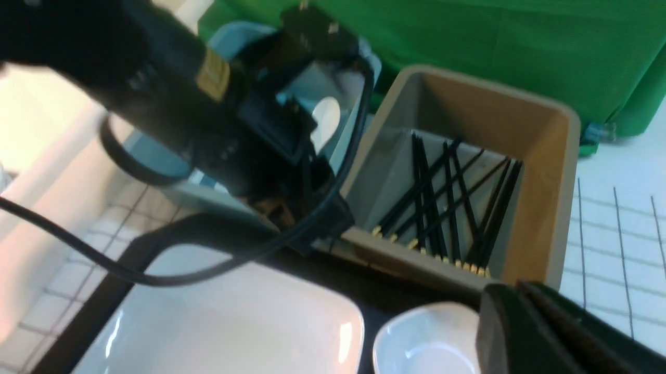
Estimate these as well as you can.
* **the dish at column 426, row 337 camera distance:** 47 centimeters
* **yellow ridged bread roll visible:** No
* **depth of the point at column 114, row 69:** 22 centimeters
